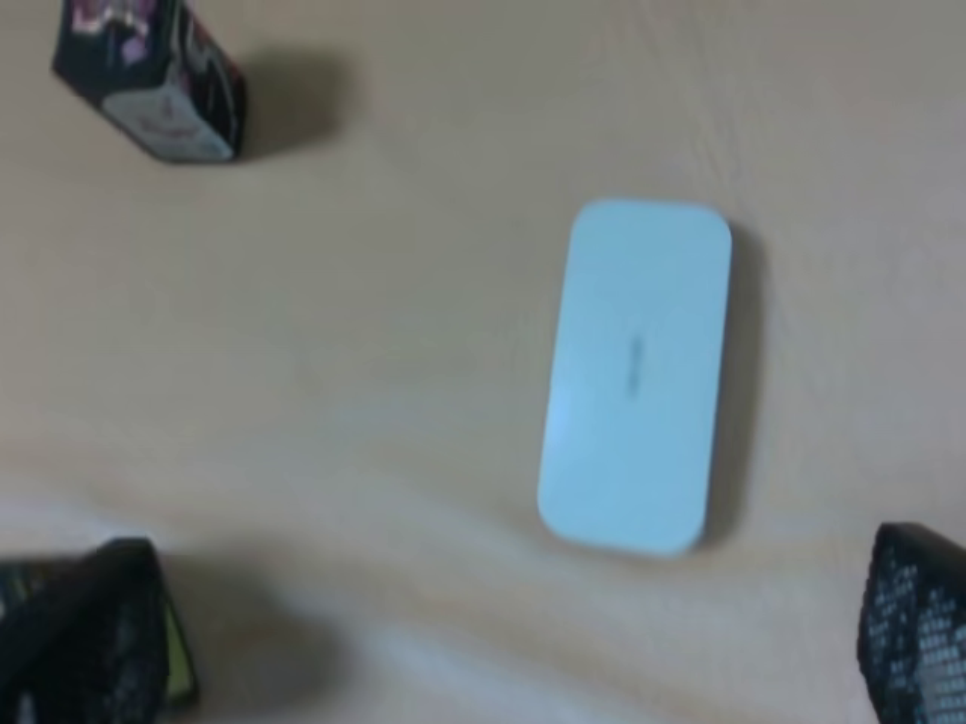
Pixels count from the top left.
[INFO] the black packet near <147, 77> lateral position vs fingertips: 12.1cm to the left.
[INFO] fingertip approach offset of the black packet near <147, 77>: 26.7cm.
